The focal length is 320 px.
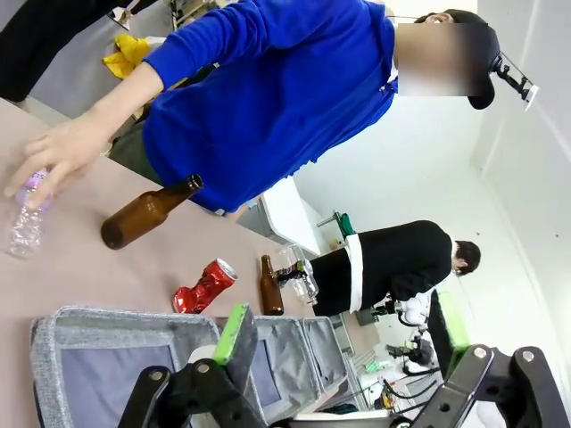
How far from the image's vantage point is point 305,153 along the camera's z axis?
764mm

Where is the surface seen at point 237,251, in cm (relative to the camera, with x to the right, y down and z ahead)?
(-13.3, 9.2, 89.2)

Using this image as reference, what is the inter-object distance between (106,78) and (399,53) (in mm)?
2005

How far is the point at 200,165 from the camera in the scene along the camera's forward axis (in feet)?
2.41

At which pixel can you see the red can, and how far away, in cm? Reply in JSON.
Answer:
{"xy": [206, 287], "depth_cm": 53.1}

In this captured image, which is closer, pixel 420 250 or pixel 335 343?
pixel 335 343

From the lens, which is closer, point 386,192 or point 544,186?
point 544,186

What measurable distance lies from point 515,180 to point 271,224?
277.8cm

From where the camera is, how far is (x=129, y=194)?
57.1 cm

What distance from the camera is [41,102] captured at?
4.053ft

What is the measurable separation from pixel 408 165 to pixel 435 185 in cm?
57.7

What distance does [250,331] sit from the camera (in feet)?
0.41

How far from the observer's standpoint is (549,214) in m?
2.23

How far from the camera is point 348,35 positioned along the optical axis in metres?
0.58

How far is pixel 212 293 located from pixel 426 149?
318.2 cm

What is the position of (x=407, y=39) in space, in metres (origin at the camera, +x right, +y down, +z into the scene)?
(0.254, -0.374, 0.570)

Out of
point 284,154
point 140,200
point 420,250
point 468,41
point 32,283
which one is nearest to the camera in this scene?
point 32,283

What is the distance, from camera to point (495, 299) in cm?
267.8
